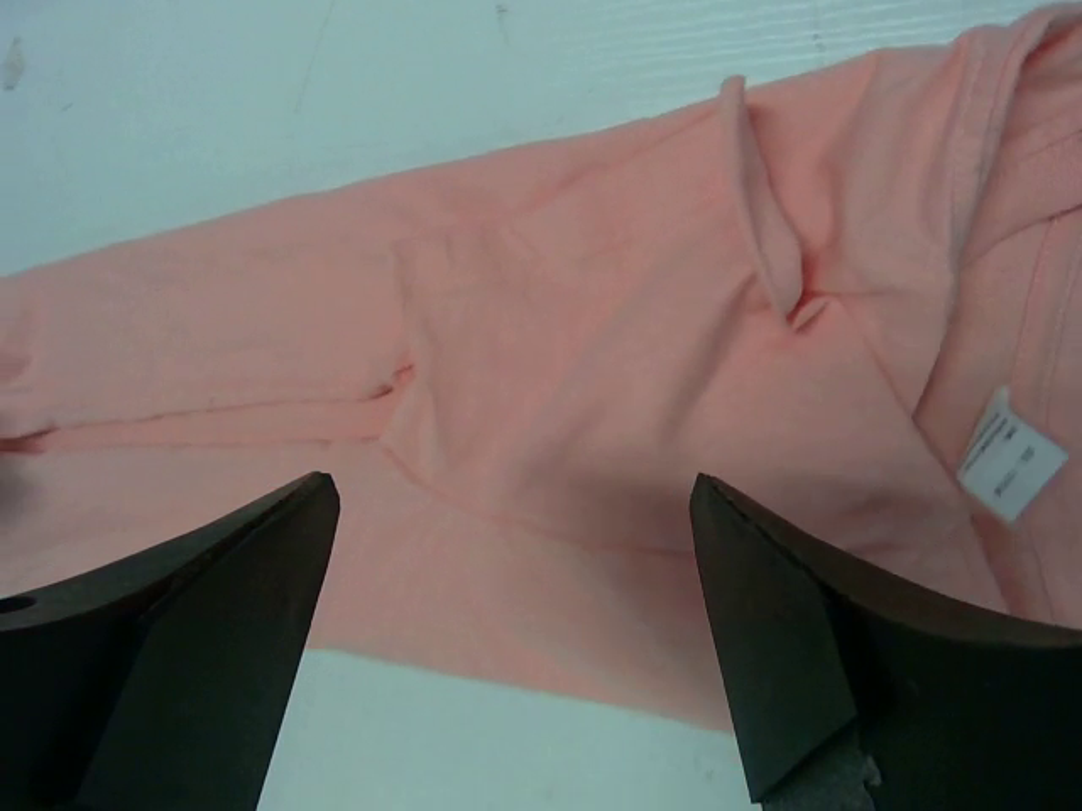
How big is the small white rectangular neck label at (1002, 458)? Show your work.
True size ≈ 2.7 cm
Opposite edges: (970, 495), (1032, 426)
Apparent size = √((1032 - 970)² + (495 - 426)²) = 93 px
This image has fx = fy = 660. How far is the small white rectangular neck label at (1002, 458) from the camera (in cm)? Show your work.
Distance = focal length × true size / apparent size = 660 × 2.7 / 93 = 19.2 cm
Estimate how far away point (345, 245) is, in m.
0.316
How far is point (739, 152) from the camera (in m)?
0.231
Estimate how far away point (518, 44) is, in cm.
26.9
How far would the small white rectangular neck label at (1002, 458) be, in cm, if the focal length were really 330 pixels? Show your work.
Distance = focal length × true size / apparent size = 330 × 2.7 / 93 = 9.6 cm
